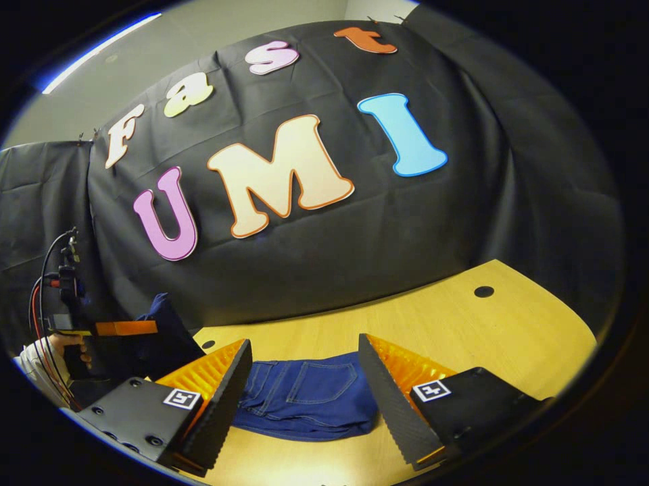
Give me the depth of the spot at pixel 271,125.
Answer: about 0.541m
Camera-to-black cloth wall at 342,256 range?
Answer: about 0.586m
Quick one: depth of the spot at pixel 464,167?
Answer: about 0.522m
Which one is less deep in the scene, the spot at pixel 301,343 or the spot at pixel 377,391?
Answer: the spot at pixel 377,391
How far off is the spot at pixel 419,288 from whoever took this picture?
Answer: about 0.603m
Let me know the depth of the spot at pixel 268,174.
Answer: about 0.556m
how far away is the spot at pixel 273,349 from the camera in this shot
Answer: about 0.510m
